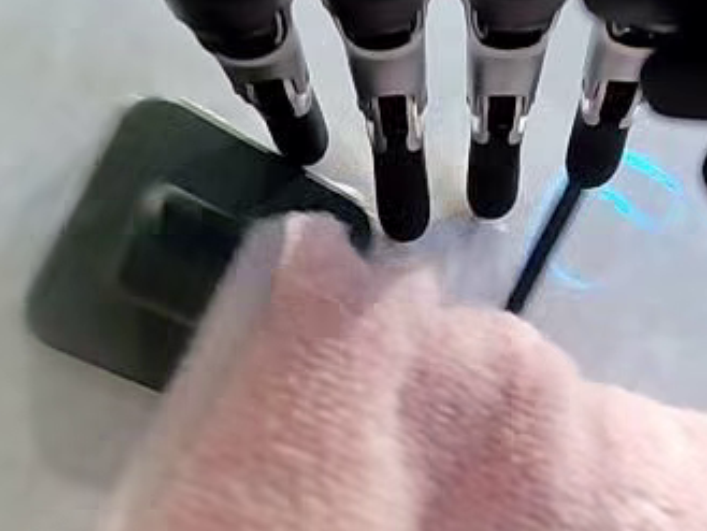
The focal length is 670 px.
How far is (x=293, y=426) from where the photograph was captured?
10.5 cm

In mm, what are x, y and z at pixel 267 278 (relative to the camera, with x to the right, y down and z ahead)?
(-13, 2, 108)

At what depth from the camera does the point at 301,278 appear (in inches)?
4.27

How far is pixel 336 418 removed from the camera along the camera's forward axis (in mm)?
105

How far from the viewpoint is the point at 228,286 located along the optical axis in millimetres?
112

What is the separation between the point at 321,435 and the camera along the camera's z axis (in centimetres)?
10.5

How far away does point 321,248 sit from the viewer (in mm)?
111

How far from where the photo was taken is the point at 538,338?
11.5 cm

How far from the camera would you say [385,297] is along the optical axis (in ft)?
0.366

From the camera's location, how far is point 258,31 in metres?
0.115

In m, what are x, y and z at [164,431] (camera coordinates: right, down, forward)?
(-0.028, 0.026, 0.108)
